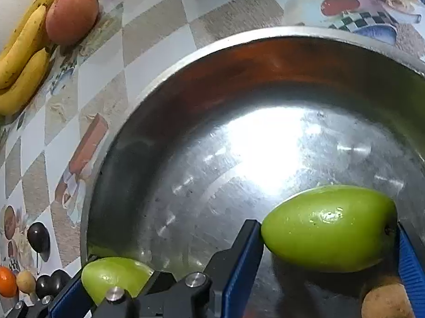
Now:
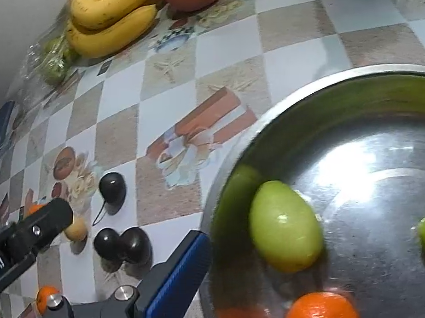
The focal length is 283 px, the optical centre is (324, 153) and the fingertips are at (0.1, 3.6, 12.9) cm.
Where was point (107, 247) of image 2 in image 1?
[44, 293]
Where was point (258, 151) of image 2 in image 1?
[117, 174]
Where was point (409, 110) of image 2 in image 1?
[262, 84]
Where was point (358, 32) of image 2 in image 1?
[209, 13]
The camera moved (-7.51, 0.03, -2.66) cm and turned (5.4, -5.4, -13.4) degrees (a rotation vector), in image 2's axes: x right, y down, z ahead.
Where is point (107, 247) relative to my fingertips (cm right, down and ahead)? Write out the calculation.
Match in image 1: (44, 293)
Lens distortion: too large to triangulate
Depth by eye ≈ 16.2 cm
Right of the camera ≈ -16.9 cm
Down from the camera ≈ 7.3 cm
Offset = (right, down, depth) - fingertips = (-16.9, 7.3, 16.2) - (0.1, 3.6, 12.9) = (-17.0, 3.7, 3.3) cm
Between the fingers? no
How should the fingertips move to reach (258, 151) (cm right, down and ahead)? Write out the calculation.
Match in image 1: (117, 174)
Lens distortion: too large to triangulate
Depth by eye ≈ 16.8 cm
Right of the camera ≈ -4.1 cm
Down from the camera ≈ -0.1 cm
Offset = (right, down, depth) - fingertips = (-4.1, -0.1, 16.8) - (0.1, 3.6, 12.9) = (-4.2, -3.7, 3.9) cm
Between the fingers? no
